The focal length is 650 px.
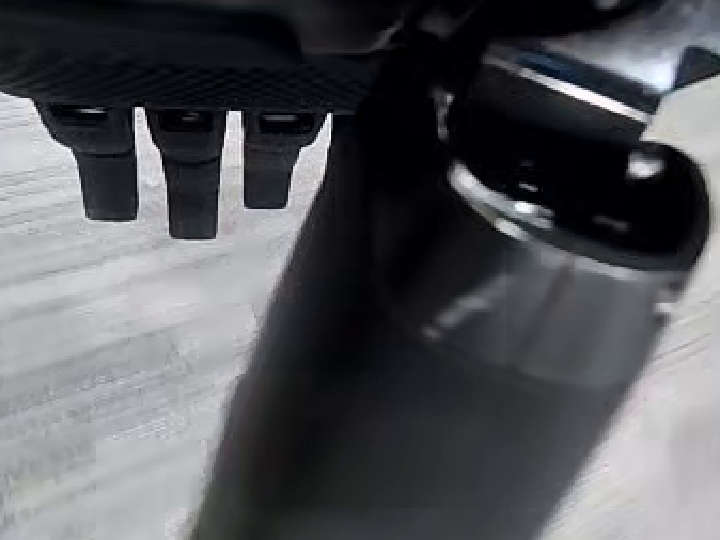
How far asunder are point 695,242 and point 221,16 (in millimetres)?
58

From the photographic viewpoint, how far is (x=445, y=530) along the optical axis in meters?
0.091

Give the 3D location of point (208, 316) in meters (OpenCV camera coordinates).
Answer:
(-0.143, 0.044, 0.595)

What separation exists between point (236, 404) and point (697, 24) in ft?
0.256

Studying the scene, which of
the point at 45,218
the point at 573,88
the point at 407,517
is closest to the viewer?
the point at 573,88

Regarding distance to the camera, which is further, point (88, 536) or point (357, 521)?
point (88, 536)

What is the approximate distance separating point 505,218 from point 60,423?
22.03 inches

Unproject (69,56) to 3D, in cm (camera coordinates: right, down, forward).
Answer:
(-3.3, -2.4, 6.8)

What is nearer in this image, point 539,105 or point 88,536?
point 539,105

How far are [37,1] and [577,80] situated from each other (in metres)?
0.054

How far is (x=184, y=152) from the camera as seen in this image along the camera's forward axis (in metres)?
0.125

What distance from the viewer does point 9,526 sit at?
52.1 centimetres

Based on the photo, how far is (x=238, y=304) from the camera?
60.9cm

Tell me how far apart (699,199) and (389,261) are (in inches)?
1.45

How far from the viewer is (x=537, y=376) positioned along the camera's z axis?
0.077 m

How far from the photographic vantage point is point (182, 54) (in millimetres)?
67

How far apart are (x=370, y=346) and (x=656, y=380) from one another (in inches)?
34.07

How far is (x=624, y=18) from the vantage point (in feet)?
0.221

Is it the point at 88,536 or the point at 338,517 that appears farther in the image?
the point at 88,536

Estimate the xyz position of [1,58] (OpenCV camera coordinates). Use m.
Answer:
(-0.041, -0.024, 0.068)

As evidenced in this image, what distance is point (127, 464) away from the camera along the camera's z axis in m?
0.564

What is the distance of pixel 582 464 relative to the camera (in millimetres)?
88

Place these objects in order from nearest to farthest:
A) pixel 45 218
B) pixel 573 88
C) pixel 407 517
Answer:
pixel 573 88 → pixel 407 517 → pixel 45 218
